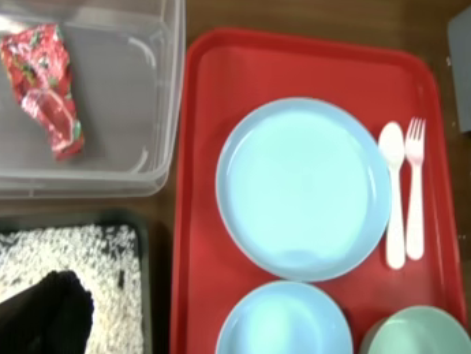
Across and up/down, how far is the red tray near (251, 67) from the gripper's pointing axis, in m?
The sideways and vertical offset from the gripper's axis to the red tray near (251, 67) is 0.056 meters to the left and 0.072 meters down.
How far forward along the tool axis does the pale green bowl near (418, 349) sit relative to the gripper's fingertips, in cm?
About 23.8 centimeters, forward only.
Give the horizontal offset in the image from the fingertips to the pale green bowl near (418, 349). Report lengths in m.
Close to 0.118 meters to the right.
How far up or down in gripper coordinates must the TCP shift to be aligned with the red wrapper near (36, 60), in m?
In the end effector's frame, the vertical correction needed to align with the red wrapper near (36, 60) is 0.043 meters down.
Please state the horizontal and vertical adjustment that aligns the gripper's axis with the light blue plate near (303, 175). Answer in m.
Go 0.001 meters to the right and 0.168 meters down.
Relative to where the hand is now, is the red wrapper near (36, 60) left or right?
Left, judging by the image.
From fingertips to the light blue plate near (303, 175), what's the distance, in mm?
370 millimeters, roughly.
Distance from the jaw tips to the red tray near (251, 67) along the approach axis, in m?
Approx. 0.399 meters.
